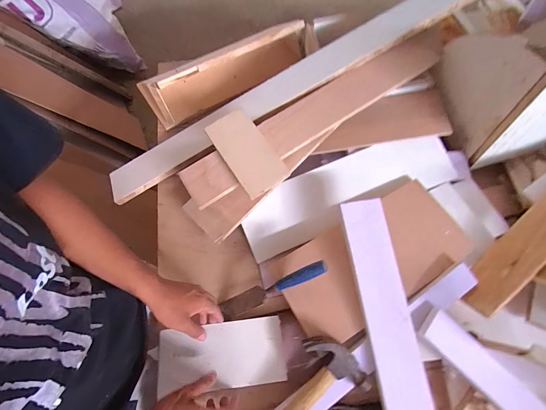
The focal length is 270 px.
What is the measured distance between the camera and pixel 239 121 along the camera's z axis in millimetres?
589

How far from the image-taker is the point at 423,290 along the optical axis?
1.713 feet

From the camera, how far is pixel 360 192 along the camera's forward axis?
636 millimetres

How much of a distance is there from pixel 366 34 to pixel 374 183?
1.141ft

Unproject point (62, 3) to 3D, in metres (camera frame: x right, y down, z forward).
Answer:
(-0.999, -0.956, 1.296)

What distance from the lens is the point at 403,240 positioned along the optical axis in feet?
1.916

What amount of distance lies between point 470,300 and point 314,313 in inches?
11.91

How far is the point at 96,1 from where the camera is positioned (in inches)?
55.25

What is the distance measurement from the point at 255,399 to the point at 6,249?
461 millimetres

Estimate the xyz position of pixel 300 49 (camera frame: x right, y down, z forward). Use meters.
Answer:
(0.086, -0.484, 0.850)

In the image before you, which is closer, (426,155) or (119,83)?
(426,155)

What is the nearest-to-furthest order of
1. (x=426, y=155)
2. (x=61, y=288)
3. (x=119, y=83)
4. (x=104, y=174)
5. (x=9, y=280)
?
(x=9, y=280) → (x=61, y=288) → (x=426, y=155) → (x=104, y=174) → (x=119, y=83)

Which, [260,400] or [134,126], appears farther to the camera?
[134,126]

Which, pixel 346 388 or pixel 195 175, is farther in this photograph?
pixel 195 175

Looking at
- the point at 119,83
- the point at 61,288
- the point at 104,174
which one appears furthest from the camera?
the point at 119,83

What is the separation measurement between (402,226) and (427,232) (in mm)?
49

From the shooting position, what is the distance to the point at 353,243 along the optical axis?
52.0 centimetres

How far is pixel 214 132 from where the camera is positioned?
592 millimetres

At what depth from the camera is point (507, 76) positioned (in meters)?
0.497

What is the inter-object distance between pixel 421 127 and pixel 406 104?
0.074 meters

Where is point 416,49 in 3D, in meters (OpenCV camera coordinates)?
(0.342, -0.370, 0.647)

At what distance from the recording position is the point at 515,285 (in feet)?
1.636

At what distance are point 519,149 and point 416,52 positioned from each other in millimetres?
328
